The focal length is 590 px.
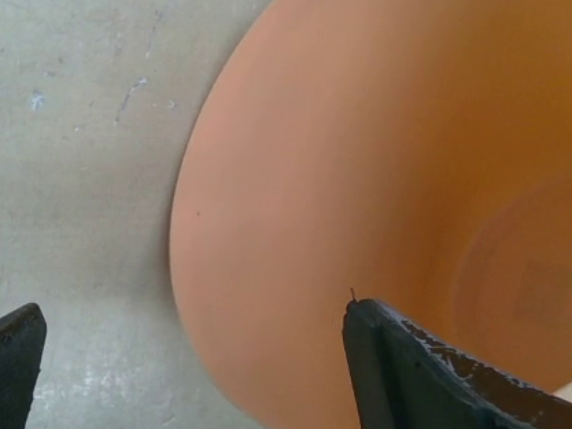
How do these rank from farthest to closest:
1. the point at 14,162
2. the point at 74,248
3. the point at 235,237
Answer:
the point at 235,237 → the point at 74,248 → the point at 14,162

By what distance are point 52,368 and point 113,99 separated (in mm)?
132

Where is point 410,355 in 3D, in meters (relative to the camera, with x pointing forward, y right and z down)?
(0.109, 0.022, 0.026)

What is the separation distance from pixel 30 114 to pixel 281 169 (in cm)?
12.8

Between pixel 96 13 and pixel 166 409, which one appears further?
pixel 166 409

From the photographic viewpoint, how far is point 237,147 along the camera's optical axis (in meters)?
0.309

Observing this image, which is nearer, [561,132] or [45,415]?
[45,415]

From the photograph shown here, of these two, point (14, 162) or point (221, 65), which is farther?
point (221, 65)

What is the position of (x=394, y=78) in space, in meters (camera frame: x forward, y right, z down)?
(0.306, 0.054, -0.069)

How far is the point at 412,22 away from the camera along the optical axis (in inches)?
11.43

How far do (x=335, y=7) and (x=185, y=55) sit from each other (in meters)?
0.080

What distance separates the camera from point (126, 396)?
0.294m

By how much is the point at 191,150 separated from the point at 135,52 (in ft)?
0.184

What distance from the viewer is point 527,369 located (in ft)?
0.917

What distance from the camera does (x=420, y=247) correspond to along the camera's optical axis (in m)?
0.322

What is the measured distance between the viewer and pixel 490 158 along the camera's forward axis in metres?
0.311

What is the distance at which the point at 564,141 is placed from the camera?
0.290m

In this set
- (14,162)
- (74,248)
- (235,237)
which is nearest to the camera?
(14,162)

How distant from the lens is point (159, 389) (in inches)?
12.06

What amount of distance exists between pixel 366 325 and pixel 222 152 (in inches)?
7.37

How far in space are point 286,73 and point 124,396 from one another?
7.30 inches

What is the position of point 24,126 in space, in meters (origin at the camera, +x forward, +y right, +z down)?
(0.255, -0.118, -0.039)

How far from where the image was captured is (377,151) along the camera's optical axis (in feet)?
1.048
